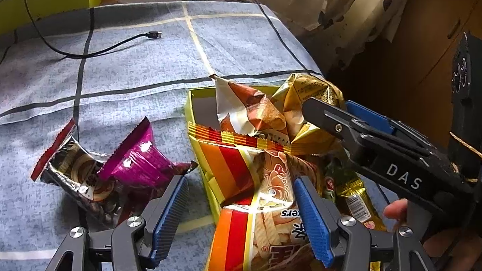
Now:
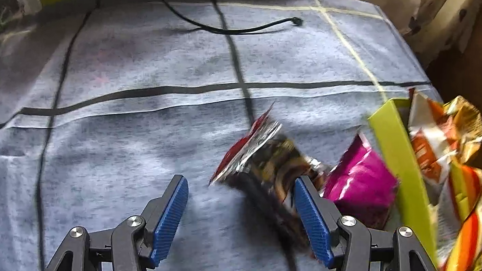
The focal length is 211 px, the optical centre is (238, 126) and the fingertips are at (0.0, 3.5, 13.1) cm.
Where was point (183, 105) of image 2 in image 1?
[40, 114]
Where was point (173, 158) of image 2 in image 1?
[32, 148]
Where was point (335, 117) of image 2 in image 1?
[142, 113]
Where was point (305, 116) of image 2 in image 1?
[115, 115]
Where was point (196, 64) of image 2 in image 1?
[55, 85]
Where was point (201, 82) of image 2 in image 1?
[55, 97]
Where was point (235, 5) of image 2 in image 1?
[107, 29]
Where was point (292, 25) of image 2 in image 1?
[145, 39]
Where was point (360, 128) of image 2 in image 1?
[169, 121]
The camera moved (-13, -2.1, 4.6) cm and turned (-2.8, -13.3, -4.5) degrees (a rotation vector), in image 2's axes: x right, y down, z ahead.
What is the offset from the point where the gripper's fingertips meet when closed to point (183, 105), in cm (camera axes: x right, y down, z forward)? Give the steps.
Match in image 1: (40, 114)
Lens distortion: too large to triangulate
Depth ≈ 14.7 cm
Right of the camera ≈ -4.0 cm
Down from the camera ≈ -1.5 cm
From the fingertips = (right, down, depth) − fingertips = (-4.0, -1.5, 14.7) − (0.0, 3.5, 13.1) = (-4.0, -5.0, 1.6) cm
Is that point where the fingertips would close? no
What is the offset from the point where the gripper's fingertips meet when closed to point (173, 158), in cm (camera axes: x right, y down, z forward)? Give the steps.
Match in image 1: (32, 148)
Lens distortion: too large to triangulate
Depth ≈ 12.9 cm
Right of the camera ≈ -4.2 cm
Down from the camera ≈ 2.0 cm
From the fingertips = (right, down, depth) − fingertips = (-4.2, 2.0, 12.9) − (0.0, 3.5, 13.1) = (-4.2, -1.5, -0.2) cm
Is that point where the fingertips would close? maybe
